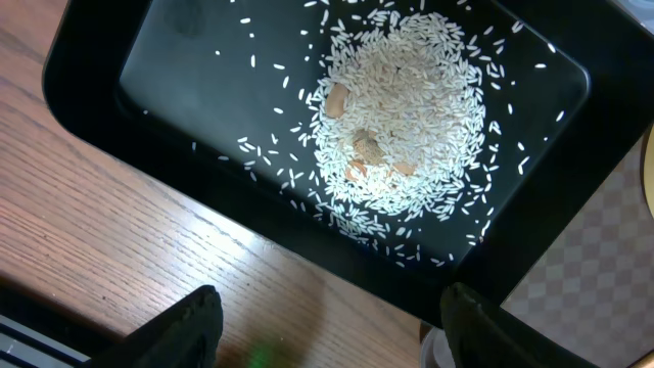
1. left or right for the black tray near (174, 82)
left
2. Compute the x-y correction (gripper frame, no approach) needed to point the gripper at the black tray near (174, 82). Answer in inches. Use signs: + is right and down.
[-3.6, -1.6]
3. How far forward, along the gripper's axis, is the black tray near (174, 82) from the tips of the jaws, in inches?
5.1
